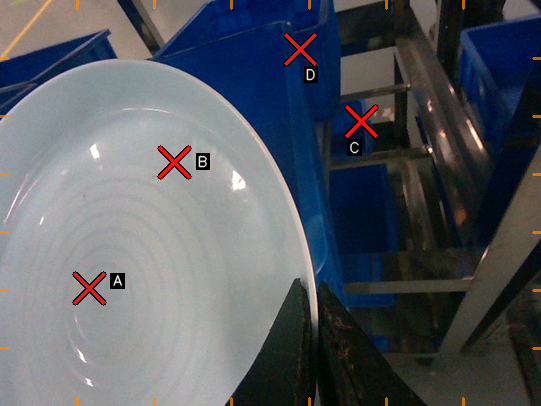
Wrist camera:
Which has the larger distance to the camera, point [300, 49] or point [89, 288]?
point [300, 49]
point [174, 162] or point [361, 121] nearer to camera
point [174, 162]
